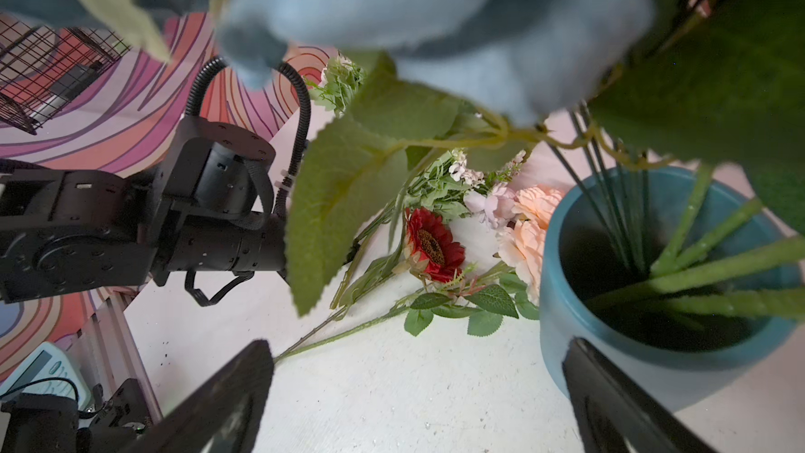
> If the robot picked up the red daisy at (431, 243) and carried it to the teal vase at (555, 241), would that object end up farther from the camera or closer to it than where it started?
closer
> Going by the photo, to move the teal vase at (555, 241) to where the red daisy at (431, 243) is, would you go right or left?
left
